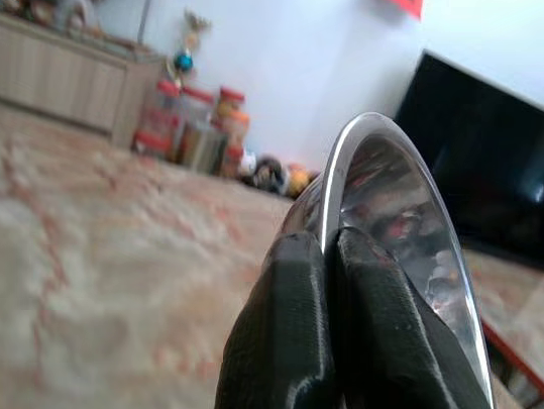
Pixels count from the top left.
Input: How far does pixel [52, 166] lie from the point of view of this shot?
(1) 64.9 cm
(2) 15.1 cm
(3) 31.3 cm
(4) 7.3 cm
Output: 1
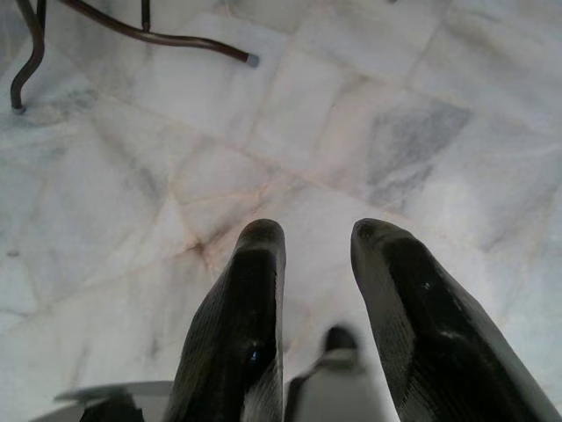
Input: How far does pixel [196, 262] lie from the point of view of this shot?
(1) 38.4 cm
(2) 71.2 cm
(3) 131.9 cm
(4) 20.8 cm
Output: 2
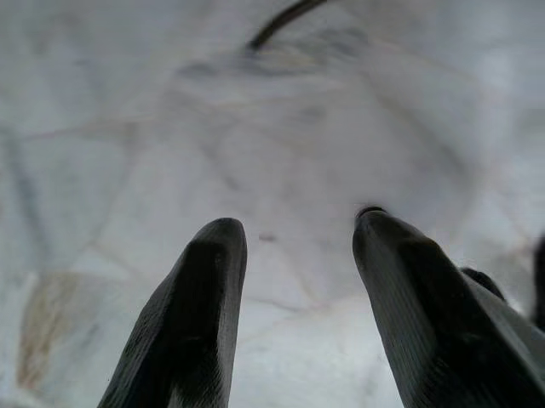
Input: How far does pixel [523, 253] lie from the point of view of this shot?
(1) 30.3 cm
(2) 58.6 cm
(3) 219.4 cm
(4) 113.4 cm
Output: 2
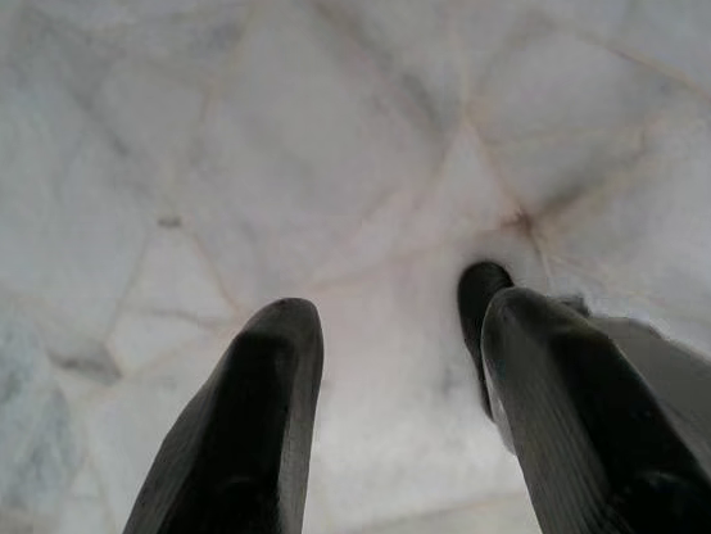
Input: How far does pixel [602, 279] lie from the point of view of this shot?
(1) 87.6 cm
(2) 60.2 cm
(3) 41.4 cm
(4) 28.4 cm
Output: 2
